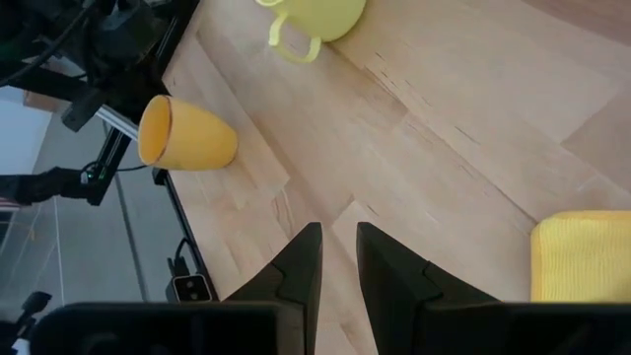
Prompt: Moving the center of a region of interest from the yellow-green mug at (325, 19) over to the orange cup, is the horizontal move to the right or left?
Response: Left.

Prompt: If the photo were flipped vertically, which side would the orange cup be on, left or right?
Response: Left.

